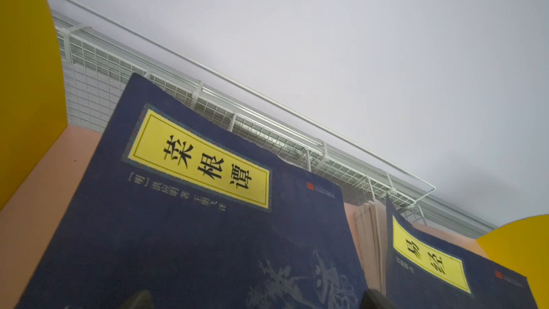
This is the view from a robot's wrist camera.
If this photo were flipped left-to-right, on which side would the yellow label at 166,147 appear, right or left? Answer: right
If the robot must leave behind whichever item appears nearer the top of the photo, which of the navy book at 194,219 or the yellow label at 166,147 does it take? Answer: the navy book
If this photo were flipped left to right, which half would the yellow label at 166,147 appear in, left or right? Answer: right
